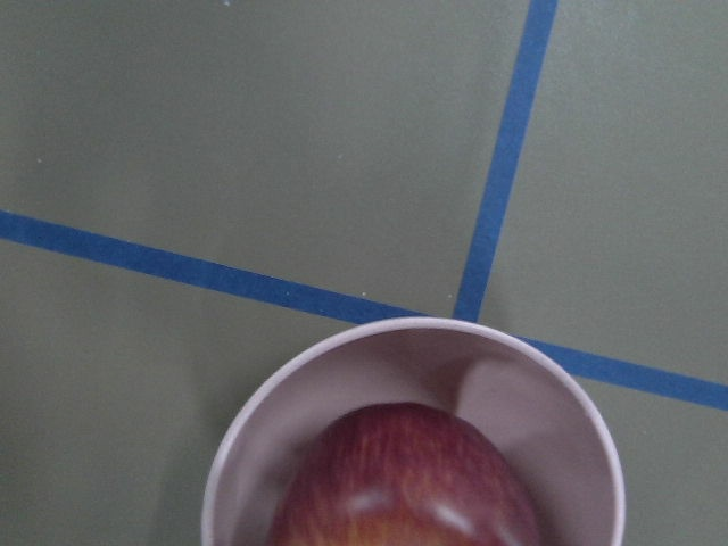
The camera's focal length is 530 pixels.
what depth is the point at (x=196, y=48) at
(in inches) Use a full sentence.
The camera is separated from the point at (x=196, y=48) by 7.3 inches.
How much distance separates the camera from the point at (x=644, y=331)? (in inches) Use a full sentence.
From the lens, the point at (x=644, y=331) is about 8.2 inches away.
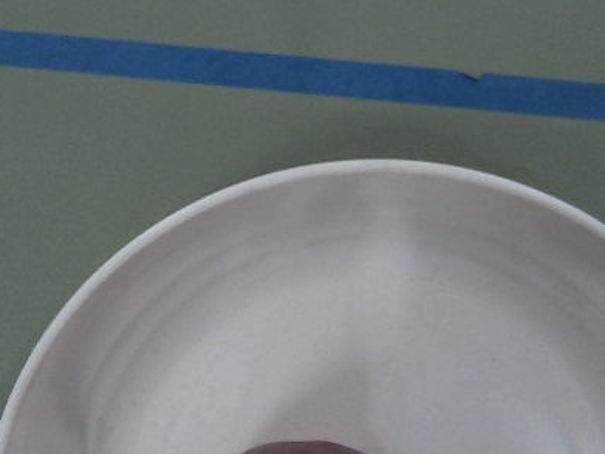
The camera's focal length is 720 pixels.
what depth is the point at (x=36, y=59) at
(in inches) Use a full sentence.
The camera is separated from the point at (x=36, y=59) by 7.9 inches.
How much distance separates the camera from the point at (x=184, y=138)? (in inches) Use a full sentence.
From the lens, the point at (x=184, y=138) is about 7.9 inches away.
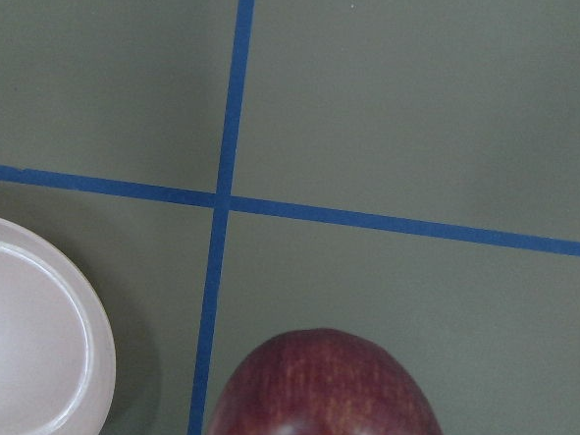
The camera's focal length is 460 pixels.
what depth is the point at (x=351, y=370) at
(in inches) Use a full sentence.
The camera is separated from the point at (x=351, y=370) by 6.3 inches.
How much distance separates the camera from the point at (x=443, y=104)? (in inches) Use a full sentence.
From the lens, the point at (x=443, y=104) is about 12.0 inches away.
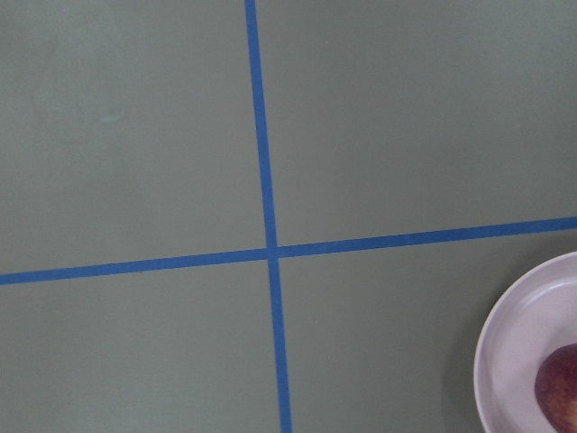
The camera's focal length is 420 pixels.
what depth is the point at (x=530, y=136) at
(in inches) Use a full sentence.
The camera is separated from the point at (x=530, y=136) by 14.2 inches.
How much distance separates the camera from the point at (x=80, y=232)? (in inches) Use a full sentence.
From the lens, the point at (x=80, y=232) is about 15.3 inches away.
